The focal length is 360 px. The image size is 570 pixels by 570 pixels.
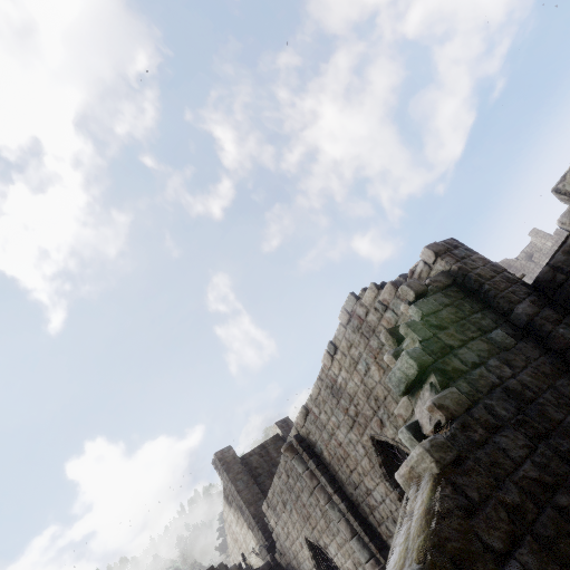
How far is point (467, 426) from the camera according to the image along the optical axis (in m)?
4.89

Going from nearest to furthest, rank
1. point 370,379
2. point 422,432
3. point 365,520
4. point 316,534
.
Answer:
point 422,432
point 370,379
point 365,520
point 316,534

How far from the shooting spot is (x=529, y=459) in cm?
469

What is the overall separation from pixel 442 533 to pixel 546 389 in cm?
343

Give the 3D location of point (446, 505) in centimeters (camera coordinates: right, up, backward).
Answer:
(177, -243, -391)

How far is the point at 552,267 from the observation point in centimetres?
758

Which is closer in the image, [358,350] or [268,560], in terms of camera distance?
[358,350]

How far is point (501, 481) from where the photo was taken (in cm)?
429

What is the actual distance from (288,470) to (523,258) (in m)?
75.2

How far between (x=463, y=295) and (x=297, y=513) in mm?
13709

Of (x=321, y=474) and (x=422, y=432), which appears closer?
(x=422, y=432)

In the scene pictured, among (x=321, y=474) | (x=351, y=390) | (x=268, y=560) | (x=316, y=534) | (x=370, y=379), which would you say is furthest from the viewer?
(x=268, y=560)

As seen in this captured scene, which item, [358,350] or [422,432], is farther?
[358,350]

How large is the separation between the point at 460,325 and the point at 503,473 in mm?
2823

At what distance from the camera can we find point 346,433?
40.3ft

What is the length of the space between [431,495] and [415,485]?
13.1 inches

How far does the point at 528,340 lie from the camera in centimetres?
674

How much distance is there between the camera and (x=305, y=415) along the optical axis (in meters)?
13.8

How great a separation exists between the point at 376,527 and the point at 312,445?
3370 millimetres

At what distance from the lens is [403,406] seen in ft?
32.6

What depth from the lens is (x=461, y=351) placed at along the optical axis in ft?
20.0

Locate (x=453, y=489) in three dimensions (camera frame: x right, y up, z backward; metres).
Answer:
(1.93, -2.35, -4.11)

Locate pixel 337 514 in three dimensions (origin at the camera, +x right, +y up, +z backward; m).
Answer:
(1.90, -8.37, -12.85)
